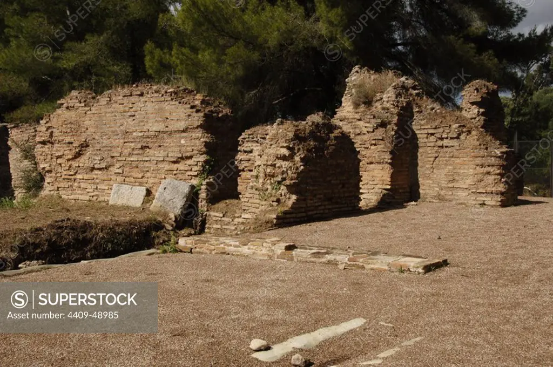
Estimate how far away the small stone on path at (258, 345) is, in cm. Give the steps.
Edges: (249, 346), (269, 345)
Physical span ~ 12.4 cm
Span in pixels = sqrt((269 - 249)**2 + (346 - 345)**2) = 20 px
Focal length ~ 510 px
Distance from the camera = focal length * physical span / span in pixels = 510 * 12.4 / 20 = 316.2 cm
